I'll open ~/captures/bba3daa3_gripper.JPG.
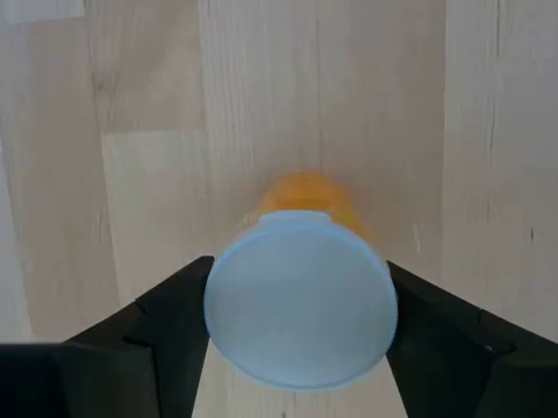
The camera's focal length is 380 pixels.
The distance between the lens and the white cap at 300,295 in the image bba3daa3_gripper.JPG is 8.6 cm.
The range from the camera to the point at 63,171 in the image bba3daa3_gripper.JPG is 16.2 cm.
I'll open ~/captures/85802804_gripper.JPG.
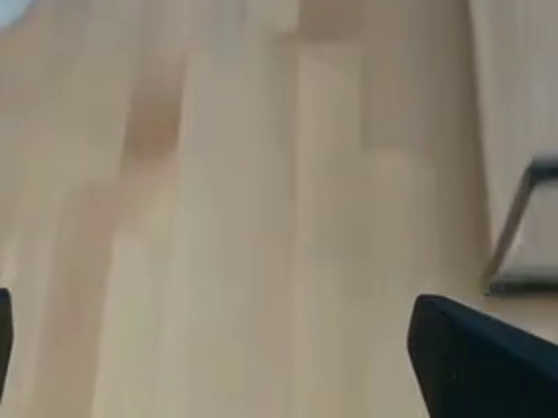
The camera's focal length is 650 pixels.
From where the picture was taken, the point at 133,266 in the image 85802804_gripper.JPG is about 47.7 cm away.
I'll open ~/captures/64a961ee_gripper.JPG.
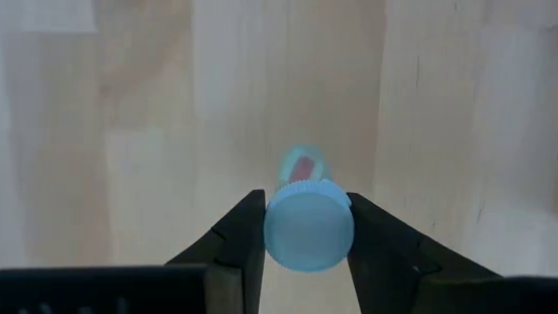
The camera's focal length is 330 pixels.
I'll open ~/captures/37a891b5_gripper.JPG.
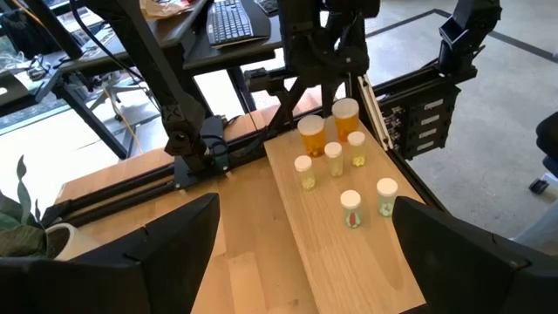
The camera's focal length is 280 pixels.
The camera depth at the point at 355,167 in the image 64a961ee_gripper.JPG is 17.0 cm.
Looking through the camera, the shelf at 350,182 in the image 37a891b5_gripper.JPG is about 46.7 cm away.
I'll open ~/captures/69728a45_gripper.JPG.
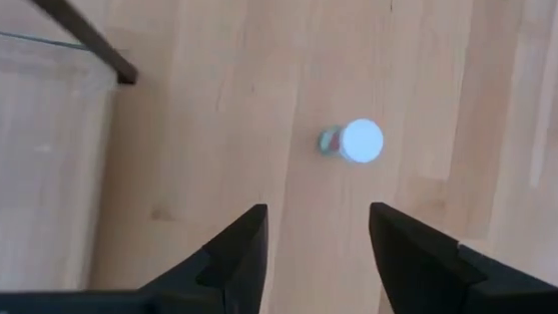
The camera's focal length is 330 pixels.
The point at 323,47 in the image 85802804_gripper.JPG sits 52.6 cm from the camera.
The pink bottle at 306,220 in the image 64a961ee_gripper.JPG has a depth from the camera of 8.9 cm.
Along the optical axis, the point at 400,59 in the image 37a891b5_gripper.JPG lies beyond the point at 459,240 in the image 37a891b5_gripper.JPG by 214.0 cm.
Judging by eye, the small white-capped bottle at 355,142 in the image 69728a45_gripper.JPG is 19.5 cm from the camera.
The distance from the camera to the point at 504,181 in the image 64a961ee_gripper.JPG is 16.9 cm.
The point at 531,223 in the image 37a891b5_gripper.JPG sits 116.1 cm from the camera.
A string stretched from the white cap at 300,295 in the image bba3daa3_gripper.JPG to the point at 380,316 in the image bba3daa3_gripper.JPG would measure 1.8 cm.
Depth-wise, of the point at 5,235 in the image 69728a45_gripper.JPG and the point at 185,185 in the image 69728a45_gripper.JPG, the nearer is the point at 5,235 in the image 69728a45_gripper.JPG.
